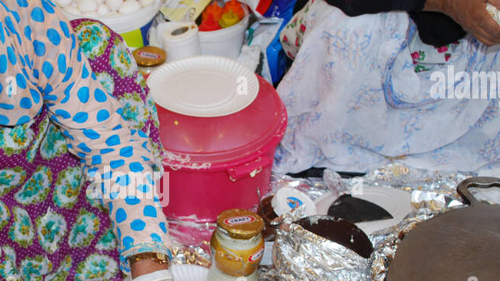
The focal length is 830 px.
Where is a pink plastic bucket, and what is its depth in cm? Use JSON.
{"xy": [221, 158], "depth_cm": 174.8}
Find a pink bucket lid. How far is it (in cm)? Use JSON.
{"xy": [224, 132], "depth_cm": 176.3}
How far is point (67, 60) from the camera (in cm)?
143.1
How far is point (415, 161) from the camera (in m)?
2.077
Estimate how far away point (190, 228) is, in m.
1.886
